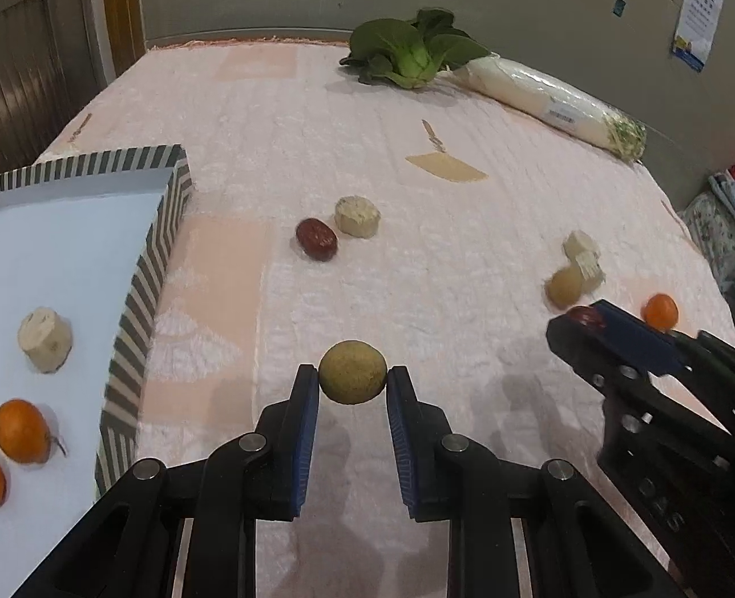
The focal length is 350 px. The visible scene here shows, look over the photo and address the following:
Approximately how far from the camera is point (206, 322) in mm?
172

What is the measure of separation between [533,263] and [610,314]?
11.3 cm

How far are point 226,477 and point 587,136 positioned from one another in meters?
0.546

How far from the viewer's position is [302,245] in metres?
0.203

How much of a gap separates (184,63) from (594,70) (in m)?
0.873

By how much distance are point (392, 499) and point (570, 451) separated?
0.109 m

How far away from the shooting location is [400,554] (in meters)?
0.127

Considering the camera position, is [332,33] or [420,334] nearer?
[420,334]

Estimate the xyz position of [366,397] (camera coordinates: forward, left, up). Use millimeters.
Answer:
(116, 0, -33)

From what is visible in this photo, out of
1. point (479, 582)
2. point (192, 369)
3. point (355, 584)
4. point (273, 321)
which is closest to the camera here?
point (479, 582)

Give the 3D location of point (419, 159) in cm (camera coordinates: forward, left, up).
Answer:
(28.8, -4.6, 12.1)

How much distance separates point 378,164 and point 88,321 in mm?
241

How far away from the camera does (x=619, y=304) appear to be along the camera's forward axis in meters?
0.237

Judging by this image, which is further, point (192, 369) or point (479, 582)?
point (192, 369)

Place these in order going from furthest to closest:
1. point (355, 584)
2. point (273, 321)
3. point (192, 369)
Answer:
point (273, 321), point (192, 369), point (355, 584)

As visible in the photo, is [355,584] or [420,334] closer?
[355,584]

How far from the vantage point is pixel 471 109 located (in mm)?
379

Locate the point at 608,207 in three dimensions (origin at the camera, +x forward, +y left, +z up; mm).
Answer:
(319, -274, 102)

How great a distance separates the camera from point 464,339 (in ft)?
0.639

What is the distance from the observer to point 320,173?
0.254 meters

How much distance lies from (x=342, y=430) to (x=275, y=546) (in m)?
0.064

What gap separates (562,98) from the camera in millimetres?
363

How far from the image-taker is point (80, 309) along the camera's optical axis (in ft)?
0.516
